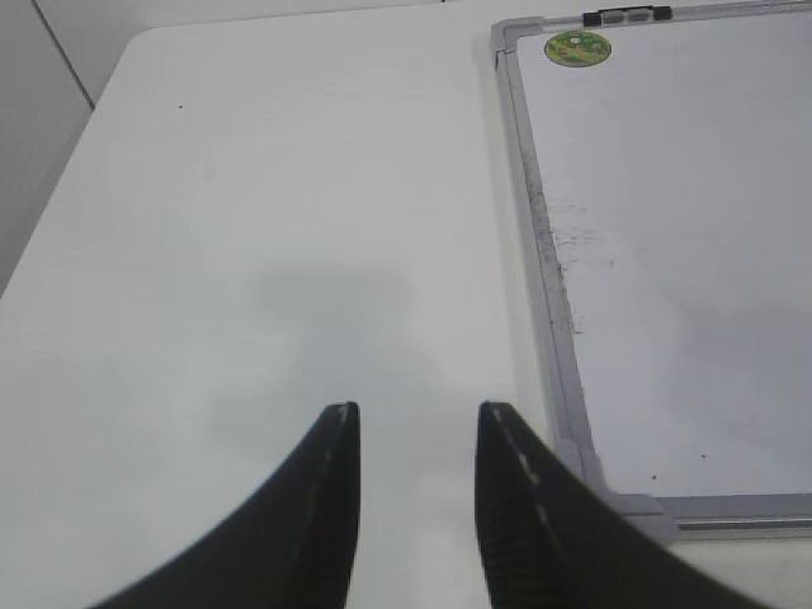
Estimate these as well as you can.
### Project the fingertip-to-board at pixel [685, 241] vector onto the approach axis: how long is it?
0.286 metres

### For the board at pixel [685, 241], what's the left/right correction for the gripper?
Right by 0.174 metres

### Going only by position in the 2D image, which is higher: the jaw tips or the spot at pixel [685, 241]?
The spot at pixel [685, 241]

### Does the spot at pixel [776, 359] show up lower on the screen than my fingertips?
No

